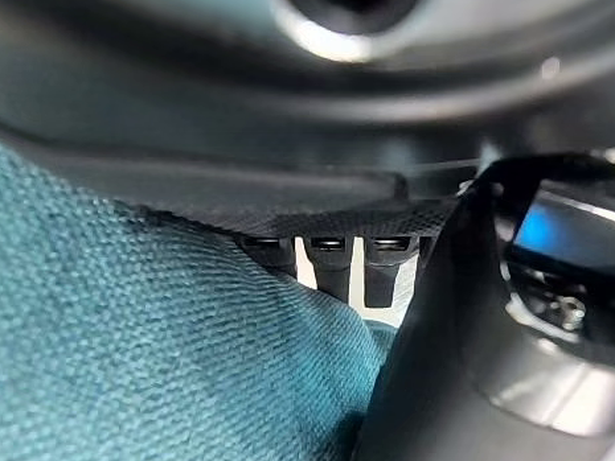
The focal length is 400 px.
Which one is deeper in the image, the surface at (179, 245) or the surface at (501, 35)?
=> the surface at (179, 245)
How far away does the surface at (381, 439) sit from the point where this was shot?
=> around 0.071 meters
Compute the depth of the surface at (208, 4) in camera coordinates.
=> around 0.048 meters
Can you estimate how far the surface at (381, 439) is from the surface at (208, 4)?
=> around 0.071 meters
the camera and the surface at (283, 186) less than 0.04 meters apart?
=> no
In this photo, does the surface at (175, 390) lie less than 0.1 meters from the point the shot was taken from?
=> yes
